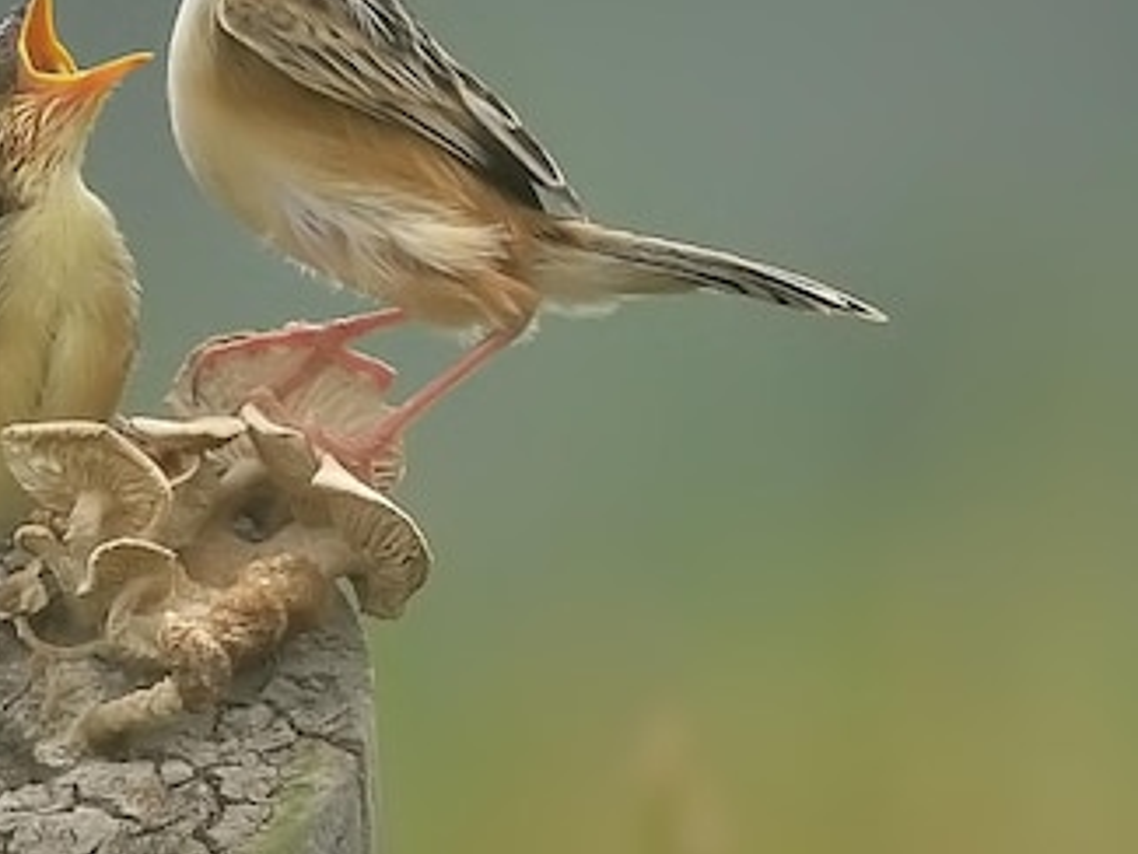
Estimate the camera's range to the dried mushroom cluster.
Its depth is about 60.7 centimeters.

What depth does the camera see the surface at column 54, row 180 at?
Looks like 64.7 centimeters.

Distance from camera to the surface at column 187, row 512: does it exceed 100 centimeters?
No

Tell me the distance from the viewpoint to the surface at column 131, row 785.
57.9 centimeters.

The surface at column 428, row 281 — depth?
66.3 centimeters from the camera.

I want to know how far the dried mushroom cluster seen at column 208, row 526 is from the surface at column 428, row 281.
They're about 7.2 centimeters apart.

